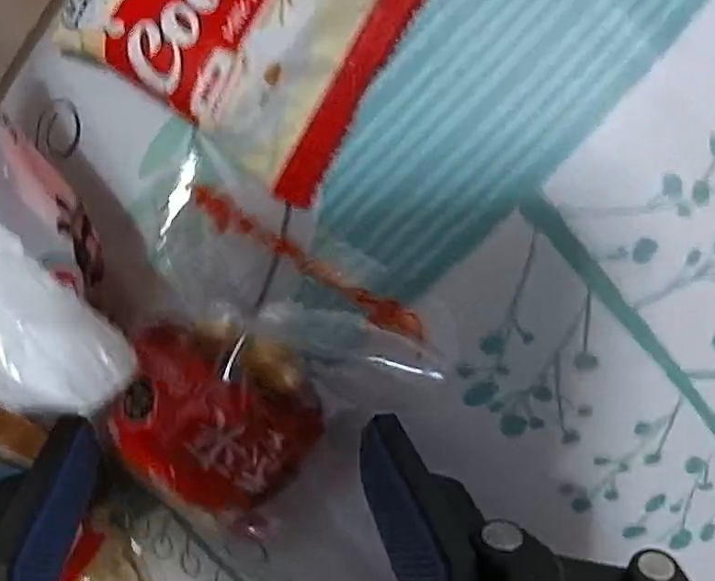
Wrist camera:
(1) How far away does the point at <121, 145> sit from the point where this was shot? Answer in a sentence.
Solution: Its depth is about 5.1 inches.
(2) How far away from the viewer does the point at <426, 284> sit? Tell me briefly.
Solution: Roughly 4.7 inches from the viewpoint.
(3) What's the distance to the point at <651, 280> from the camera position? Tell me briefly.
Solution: Somewhere near 4.3 inches.
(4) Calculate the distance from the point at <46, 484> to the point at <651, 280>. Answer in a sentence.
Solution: I get 4.9 inches.
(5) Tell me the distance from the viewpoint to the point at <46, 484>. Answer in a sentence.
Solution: It's about 3.2 inches away.
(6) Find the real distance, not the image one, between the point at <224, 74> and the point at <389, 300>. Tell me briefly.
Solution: roughly 2.4 inches
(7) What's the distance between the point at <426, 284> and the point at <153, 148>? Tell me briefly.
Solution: approx 2.9 inches
